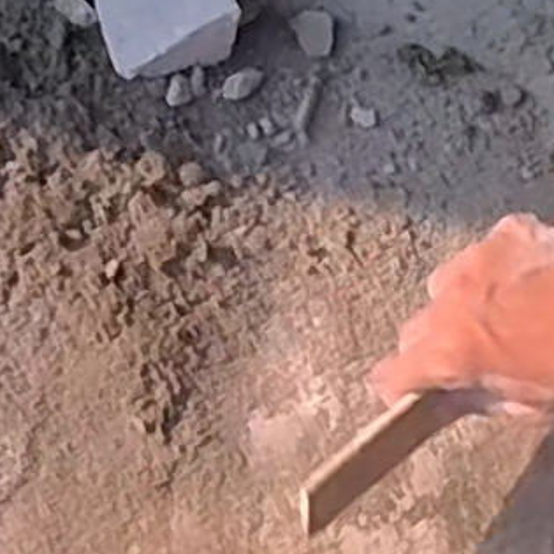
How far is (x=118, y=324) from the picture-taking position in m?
0.590

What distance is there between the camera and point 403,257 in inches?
23.44

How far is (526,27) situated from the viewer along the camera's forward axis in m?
0.622

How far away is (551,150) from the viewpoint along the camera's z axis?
1.991ft

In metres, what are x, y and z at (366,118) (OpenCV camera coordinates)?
(0.054, -0.095, 0.613)

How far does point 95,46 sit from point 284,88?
4.57 inches

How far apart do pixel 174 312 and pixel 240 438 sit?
0.079 metres

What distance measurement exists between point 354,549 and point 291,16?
312 millimetres

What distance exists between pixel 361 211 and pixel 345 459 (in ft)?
0.629

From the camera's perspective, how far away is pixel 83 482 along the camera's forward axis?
1.922 ft

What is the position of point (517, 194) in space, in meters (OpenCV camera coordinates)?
(0.143, -0.049, 0.603)

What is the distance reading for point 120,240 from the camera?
59.6cm

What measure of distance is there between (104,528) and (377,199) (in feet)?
0.779

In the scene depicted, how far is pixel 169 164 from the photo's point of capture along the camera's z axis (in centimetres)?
60.1

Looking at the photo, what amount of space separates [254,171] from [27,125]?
0.442 feet

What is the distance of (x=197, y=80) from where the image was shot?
0.614 m

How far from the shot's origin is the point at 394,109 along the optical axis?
61.4 cm

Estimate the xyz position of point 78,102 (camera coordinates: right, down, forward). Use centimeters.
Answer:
(-11.7, -10.3, 61.2)
